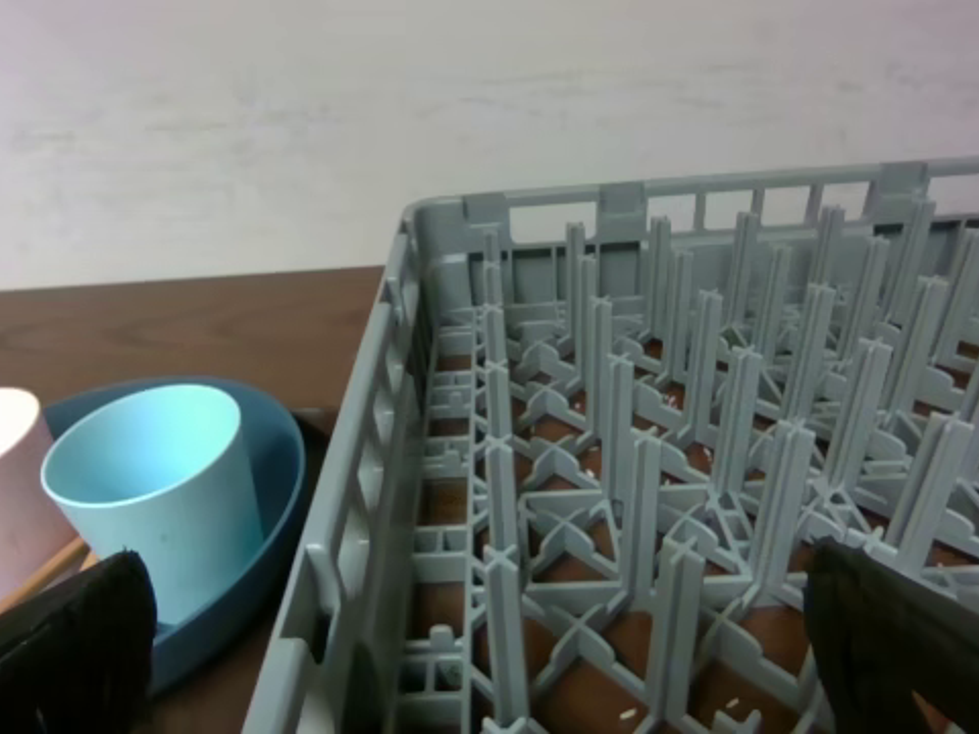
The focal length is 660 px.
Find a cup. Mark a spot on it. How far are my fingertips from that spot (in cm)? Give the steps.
Where the fingertips would meet: at (463, 607), depth ≈ 9.5 cm
Cup: at (147, 435), depth ≈ 29.3 cm
Forward = object depth - fingertip depth = 29.3 - 9.5 = 19.8 cm
Right of the fingertips ≈ -14.1 cm
Down from the fingertips ≈ -0.3 cm
Distance = √(forward² + right² + down²) = √(19.8² + (-14.1)² + (-0.3)²) = 24.3 cm
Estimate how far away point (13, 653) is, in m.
0.068
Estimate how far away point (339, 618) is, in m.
0.195
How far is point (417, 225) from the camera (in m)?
0.430
